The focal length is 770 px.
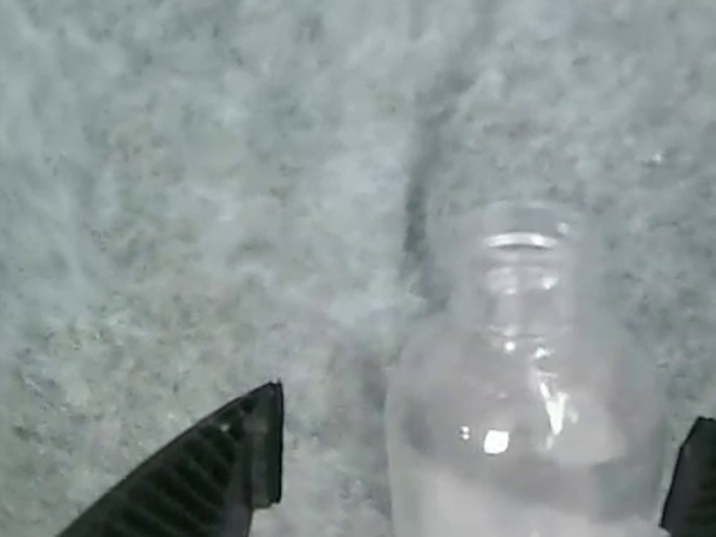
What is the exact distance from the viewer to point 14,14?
12.1 cm

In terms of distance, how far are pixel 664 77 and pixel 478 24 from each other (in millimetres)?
29

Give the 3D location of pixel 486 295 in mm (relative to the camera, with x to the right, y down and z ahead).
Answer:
(22, 5, 133)

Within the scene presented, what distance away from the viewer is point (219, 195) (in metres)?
0.132

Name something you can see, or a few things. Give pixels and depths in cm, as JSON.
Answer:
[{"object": "uncapped bottle", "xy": [515, 391], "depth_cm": 13.8}]

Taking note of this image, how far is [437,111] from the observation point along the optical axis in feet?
0.398

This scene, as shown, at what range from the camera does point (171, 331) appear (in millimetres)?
145

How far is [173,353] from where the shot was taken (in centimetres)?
14.7

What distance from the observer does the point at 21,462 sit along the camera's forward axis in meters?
0.165

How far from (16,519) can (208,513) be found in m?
0.094

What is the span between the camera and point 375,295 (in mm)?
137

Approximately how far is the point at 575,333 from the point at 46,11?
0.332 ft

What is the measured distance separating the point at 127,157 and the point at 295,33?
0.036 metres

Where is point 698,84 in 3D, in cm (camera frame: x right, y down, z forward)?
(5.1, -2.7, 11.6)

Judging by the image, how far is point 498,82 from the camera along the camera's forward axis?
11.8 cm
